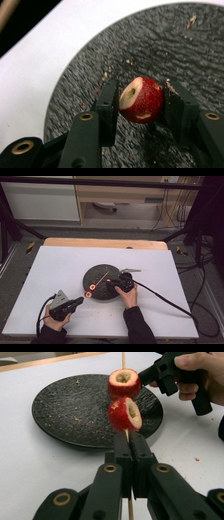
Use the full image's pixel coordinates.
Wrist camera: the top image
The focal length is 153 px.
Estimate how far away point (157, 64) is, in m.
0.151
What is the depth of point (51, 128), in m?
0.150
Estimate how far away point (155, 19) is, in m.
0.176
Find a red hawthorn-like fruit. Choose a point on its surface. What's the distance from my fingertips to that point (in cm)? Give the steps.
Where the fingertips would meet: pixel (142, 92), depth ≈ 11.2 cm
Red hawthorn-like fruit: pixel (141, 100), depth ≈ 9.0 cm
Forward = object depth − fingertip depth = 9.0 − 11.2 = -2.2 cm
Right of the fingertips ≈ -0.2 cm
Down from the fingertips ≈ 0.3 cm
Total distance = √(forward² + right² + down²) = √((-2.2)² + (-0.2)² + 0.3²) = 2.2 cm
